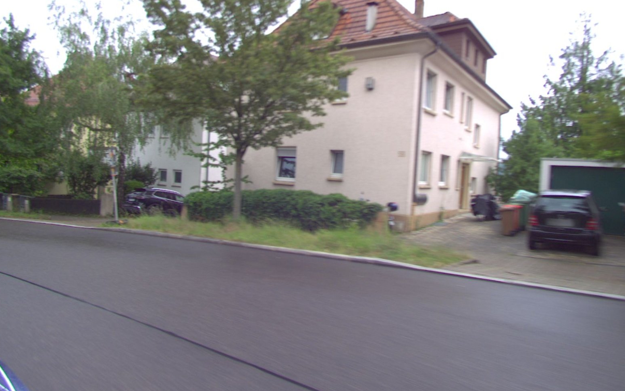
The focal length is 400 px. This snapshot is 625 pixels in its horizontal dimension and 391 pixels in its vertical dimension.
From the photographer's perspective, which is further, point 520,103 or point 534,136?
point 520,103

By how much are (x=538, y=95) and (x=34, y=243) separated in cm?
3056

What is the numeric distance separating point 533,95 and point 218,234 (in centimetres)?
2898

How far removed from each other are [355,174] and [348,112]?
7.79 feet

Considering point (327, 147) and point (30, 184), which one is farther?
point (30, 184)

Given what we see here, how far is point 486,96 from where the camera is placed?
812 inches

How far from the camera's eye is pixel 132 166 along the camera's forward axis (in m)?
23.8

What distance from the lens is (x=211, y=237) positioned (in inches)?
419

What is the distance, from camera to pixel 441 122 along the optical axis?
1602 centimetres

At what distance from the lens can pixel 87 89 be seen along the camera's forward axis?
61.3 feet

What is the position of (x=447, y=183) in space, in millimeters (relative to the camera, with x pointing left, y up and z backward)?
(-5913, 504, -17406)

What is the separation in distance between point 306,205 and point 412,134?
14.3 ft

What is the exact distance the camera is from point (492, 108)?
22632 millimetres

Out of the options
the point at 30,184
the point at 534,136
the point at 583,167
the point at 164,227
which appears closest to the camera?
the point at 164,227

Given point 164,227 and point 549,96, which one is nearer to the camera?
point 164,227

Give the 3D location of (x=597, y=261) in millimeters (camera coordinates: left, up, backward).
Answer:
(-6606, -1489, -9201)

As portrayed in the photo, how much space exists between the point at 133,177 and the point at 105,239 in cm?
1443

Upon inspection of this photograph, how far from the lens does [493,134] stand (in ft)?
76.1

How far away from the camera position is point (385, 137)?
568 inches

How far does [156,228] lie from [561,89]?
28.5 metres

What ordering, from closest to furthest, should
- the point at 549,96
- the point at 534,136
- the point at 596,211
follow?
1. the point at 596,211
2. the point at 534,136
3. the point at 549,96

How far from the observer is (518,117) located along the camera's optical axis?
103 ft

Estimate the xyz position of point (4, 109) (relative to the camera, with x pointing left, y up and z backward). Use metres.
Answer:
(15.49, 4.22, -20.54)
